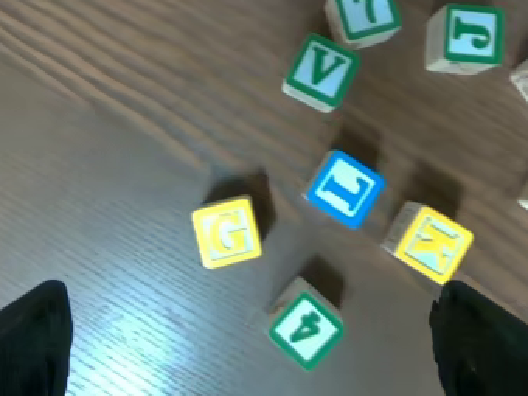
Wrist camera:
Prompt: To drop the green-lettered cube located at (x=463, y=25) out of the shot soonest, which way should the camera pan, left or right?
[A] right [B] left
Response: [B]

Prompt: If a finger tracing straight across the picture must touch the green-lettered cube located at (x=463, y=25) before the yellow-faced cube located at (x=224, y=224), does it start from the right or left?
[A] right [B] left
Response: [A]

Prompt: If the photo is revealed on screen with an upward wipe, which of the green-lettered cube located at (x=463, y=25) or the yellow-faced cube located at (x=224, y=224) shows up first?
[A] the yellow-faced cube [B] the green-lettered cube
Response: [A]

